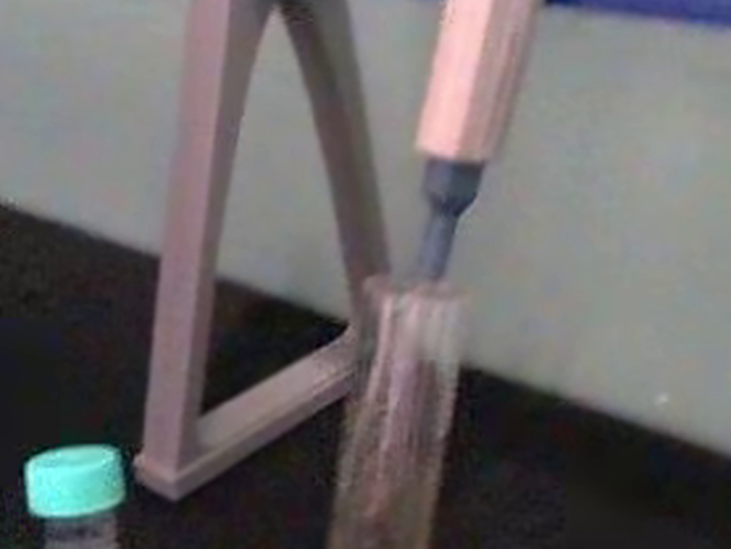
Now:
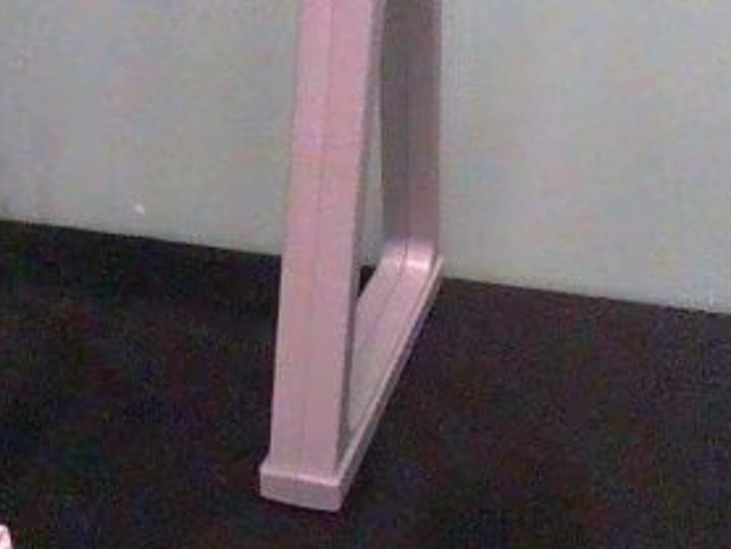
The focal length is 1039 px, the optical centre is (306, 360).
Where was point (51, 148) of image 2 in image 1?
[582, 324]
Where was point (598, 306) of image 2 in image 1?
out of view
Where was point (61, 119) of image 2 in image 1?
[600, 299]
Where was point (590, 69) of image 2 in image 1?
out of view
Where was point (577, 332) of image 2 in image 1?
out of view
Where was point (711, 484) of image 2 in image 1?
out of view
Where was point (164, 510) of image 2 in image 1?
out of view
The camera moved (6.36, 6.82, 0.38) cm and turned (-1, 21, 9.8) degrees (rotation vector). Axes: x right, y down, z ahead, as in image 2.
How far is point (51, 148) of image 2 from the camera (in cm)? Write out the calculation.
Same point in image 1: (582, 324)
Lens distortion: small
With the camera's turn undone = (582, 324) rotated by (1, -21, -9.8) degrees = (185, 294)
Disparity in y = 294 − 148 = 146 px
Pixels from centre = 294 − 360 = -66 px
Depth = (focal length × move down − pixels from centre × move ahead) ÷ disparity = (1039 × 6.82 − (-66) × 0.38) ÷ 146 = (7085.98 − (-25.08)) ÷ 146 = 7111.06 ÷ 146 = 48.7 cm
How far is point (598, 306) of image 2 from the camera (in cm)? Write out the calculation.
Same point in image 1: out of view, so can't triangulate
Depth ≈ 42.6 cm
